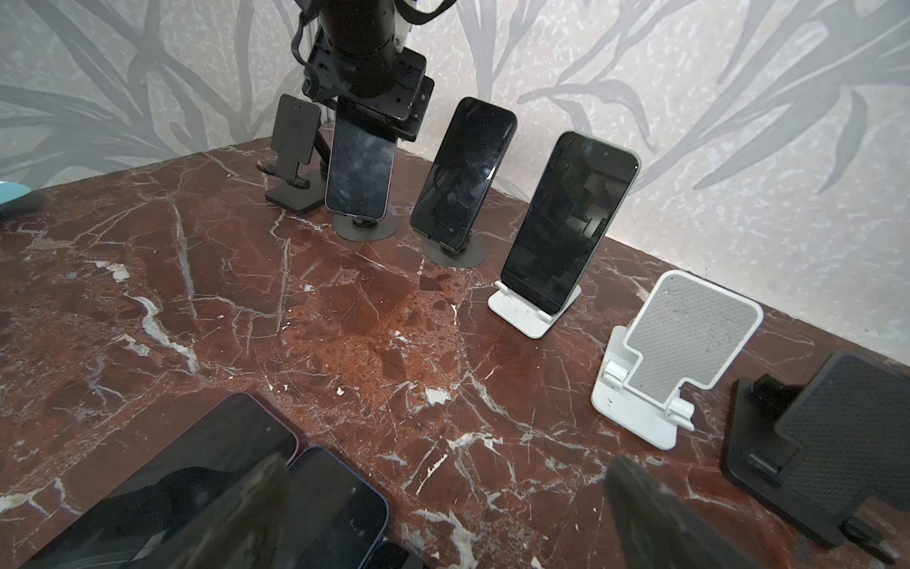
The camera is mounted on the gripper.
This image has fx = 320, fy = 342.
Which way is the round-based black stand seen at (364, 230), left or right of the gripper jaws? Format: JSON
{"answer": "left"}
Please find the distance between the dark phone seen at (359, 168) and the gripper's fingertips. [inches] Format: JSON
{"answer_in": 13.2}
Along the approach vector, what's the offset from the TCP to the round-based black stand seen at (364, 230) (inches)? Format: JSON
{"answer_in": 13.5}
